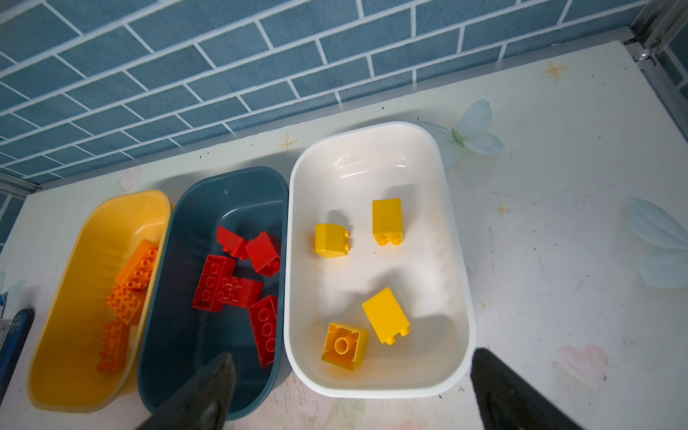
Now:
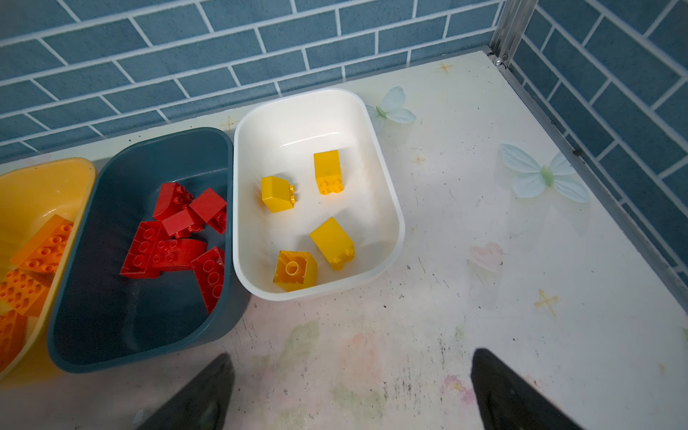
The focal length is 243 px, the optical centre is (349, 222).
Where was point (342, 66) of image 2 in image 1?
[413, 69]
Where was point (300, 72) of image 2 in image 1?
[364, 80]
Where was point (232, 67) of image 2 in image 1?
[292, 80]
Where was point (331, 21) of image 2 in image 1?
[404, 22]
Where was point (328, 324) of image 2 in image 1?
[375, 400]
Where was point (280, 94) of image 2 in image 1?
[340, 103]
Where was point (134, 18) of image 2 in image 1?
[199, 44]
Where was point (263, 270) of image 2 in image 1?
[313, 335]
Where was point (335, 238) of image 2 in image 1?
[390, 316]
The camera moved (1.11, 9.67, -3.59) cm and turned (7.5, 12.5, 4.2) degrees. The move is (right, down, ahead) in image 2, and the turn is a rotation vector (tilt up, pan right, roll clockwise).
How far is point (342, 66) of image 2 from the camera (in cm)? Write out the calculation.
In image 1: (413, 69)
Lens distortion: small, but non-square pixels can throw off triangulation
Depth ≈ 44.4 cm
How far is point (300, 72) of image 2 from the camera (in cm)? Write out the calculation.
In image 1: (364, 80)
Lens distortion: small, but non-square pixels can throw off triangulation
Depth ≈ 44.0 cm
